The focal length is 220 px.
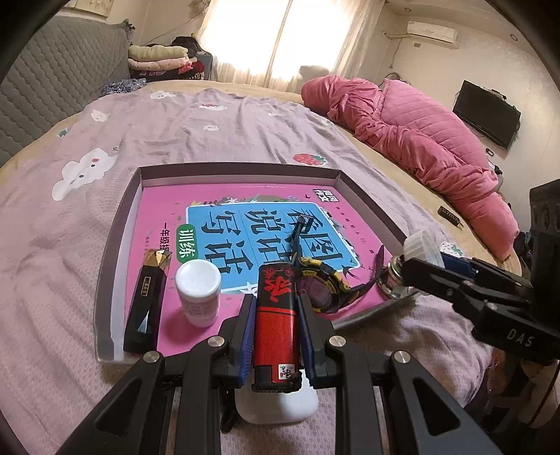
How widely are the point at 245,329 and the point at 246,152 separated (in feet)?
1.135

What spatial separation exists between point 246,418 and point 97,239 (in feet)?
0.665

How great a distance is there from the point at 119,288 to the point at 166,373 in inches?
4.20

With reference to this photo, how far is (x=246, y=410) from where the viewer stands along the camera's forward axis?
0.315 ft

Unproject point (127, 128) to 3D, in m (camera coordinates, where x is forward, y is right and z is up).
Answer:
(0.348, -0.344, 0.267)

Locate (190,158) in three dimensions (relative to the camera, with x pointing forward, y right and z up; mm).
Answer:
(319, -146, 144)

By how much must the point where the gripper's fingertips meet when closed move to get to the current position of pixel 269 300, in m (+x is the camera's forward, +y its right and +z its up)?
(-0.016, -0.004, 0.004)

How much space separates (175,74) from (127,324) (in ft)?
6.085

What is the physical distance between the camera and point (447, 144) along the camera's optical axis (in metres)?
0.626

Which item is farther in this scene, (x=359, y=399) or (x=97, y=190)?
(x=97, y=190)

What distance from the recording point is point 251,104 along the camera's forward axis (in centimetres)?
65.2

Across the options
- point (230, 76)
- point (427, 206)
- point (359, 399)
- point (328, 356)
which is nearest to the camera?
point (359, 399)

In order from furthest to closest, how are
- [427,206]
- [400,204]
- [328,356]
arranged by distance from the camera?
[427,206]
[400,204]
[328,356]

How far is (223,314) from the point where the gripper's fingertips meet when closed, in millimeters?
47

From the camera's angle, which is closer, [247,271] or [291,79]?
[247,271]

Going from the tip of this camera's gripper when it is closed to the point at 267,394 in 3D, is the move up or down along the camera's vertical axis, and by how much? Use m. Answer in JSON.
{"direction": "down", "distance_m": 0.054}

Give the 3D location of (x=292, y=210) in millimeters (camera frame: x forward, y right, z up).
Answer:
(261, 17, 43)

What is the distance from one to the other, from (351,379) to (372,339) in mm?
129

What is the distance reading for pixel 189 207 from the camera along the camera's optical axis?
22.3cm

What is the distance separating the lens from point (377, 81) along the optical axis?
90.18 inches

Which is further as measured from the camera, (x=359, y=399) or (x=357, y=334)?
(x=357, y=334)

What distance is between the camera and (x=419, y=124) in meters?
0.667

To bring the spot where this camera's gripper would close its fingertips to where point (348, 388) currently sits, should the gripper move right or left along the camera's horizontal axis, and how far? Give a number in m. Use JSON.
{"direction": "right", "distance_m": 0.022}

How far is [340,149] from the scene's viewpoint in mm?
514

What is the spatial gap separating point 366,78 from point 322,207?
3.340 meters

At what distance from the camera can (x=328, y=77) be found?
83.4 centimetres

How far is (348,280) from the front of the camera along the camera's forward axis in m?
0.199
